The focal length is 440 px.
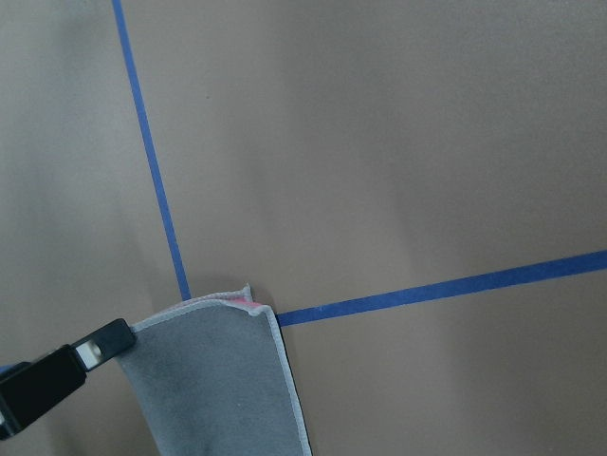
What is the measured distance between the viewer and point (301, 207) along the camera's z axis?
0.324 meters

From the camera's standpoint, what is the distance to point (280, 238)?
0.334 m

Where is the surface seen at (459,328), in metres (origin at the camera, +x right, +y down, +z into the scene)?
(0.098, 0.064, 0.277)

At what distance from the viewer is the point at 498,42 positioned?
10.15 inches

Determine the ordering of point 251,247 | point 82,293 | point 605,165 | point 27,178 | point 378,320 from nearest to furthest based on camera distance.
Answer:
1. point 605,165
2. point 378,320
3. point 251,247
4. point 82,293
5. point 27,178

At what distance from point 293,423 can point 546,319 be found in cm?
19.4

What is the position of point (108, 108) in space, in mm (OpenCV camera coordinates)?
(-184, -111, 413)

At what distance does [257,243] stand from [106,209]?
17.5 centimetres

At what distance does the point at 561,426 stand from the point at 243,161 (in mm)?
275

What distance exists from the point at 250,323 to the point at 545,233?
0.210m

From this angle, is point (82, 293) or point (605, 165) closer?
point (605, 165)

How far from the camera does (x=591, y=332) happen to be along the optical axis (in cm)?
24.4

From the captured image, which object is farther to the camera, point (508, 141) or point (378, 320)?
point (378, 320)

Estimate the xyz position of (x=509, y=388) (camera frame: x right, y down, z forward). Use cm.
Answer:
(12.5, 9.8, 26.5)

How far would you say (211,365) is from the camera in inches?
13.76

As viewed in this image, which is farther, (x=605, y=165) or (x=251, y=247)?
(x=251, y=247)

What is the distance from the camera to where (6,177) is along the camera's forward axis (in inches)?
19.55

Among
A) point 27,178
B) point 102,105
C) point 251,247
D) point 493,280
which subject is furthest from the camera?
point 27,178

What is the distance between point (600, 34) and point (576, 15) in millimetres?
17

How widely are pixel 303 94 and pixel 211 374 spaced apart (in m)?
0.230

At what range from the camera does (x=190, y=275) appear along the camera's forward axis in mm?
377

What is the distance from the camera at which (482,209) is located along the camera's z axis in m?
0.267

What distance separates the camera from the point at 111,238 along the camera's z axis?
0.421m
